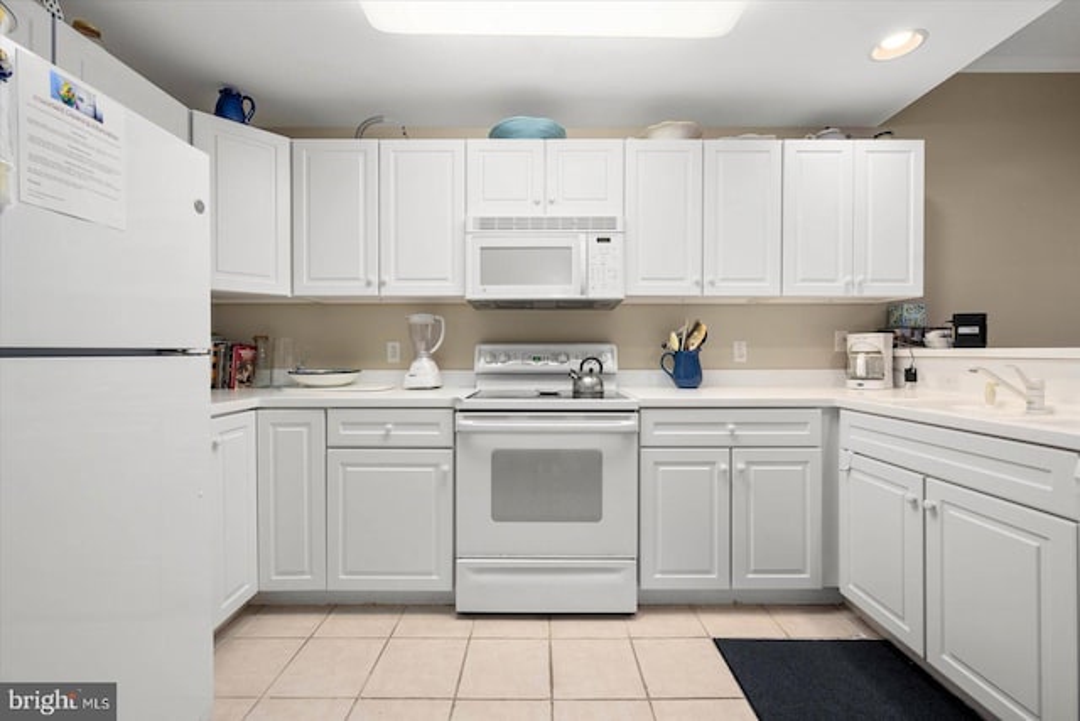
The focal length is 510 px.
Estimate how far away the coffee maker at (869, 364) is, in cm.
260.2
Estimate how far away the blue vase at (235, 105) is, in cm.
240.0
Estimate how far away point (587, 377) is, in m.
2.44
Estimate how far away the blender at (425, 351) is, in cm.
268.0
